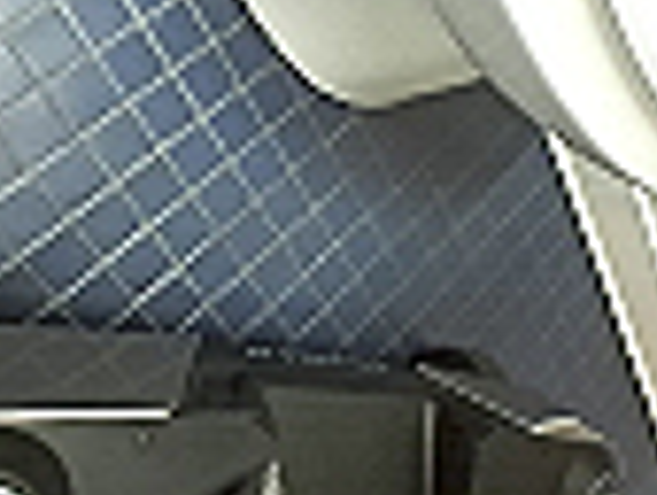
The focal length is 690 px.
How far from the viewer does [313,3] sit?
62.3 centimetres

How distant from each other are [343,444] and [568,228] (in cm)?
63.2

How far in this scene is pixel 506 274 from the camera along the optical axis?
95.3cm

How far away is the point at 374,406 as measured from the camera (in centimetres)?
54.1

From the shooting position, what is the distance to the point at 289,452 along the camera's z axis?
1.610ft

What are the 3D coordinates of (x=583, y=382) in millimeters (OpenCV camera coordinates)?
(409, 216, 1096)

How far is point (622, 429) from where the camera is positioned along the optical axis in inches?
46.54

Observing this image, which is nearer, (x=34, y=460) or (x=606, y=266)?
(x=34, y=460)

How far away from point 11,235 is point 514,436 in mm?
459

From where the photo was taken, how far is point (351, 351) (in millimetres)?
816

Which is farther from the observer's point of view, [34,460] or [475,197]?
[475,197]

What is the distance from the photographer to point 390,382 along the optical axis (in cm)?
57.1

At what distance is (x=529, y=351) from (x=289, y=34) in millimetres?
593

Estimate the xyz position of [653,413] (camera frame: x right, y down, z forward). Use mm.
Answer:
(560, 287, 1174)

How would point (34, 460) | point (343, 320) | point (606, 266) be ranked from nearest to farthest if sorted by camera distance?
point (34, 460), point (343, 320), point (606, 266)

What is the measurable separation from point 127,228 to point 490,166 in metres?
0.48

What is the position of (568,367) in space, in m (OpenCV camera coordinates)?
(0.374, 0.187, 1.068)

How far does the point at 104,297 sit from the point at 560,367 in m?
0.71

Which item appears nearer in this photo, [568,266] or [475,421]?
[475,421]

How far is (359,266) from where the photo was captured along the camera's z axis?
807 millimetres

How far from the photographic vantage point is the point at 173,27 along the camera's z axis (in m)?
0.66

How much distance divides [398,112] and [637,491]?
0.89 metres

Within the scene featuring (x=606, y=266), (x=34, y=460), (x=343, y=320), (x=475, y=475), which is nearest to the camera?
(x=34, y=460)
